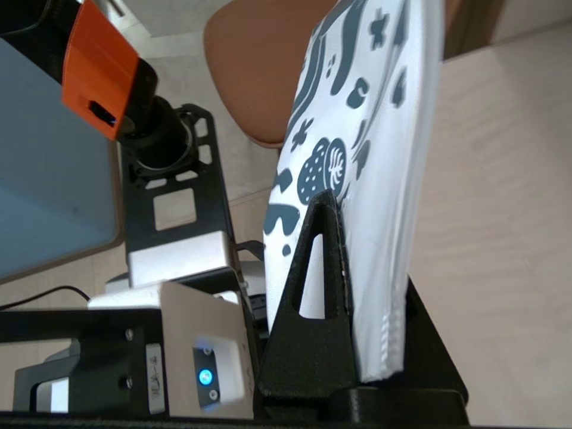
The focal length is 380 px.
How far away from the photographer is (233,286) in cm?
54.4

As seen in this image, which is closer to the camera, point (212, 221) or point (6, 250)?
point (212, 221)

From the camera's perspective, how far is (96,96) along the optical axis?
0.425 metres

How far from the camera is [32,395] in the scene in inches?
17.58

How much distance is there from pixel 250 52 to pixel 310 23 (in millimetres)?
145

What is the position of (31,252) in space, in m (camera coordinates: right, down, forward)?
(-0.833, 0.126, 1.299)

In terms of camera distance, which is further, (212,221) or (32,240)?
(32,240)

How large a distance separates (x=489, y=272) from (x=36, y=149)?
3.534 ft

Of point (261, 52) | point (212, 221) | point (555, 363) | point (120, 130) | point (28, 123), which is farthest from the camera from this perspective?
point (28, 123)

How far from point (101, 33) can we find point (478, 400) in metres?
0.485

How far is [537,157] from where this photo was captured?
0.325 meters

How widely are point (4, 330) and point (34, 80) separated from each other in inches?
41.46

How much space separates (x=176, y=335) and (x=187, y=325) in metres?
0.029

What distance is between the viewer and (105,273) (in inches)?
52.95

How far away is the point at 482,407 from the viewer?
26.4cm

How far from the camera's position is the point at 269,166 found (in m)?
1.370

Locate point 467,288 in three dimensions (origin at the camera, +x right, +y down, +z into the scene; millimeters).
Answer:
(148, 60, 303)

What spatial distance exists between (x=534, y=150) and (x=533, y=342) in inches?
6.57

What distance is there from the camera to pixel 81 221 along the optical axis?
118.6cm

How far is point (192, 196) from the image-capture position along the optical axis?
1.954 ft

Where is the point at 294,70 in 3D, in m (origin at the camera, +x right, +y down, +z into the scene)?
(0.020, -0.299, 0.792)

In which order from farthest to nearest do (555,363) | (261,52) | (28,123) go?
1. (28,123)
2. (261,52)
3. (555,363)

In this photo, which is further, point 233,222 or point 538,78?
point 233,222
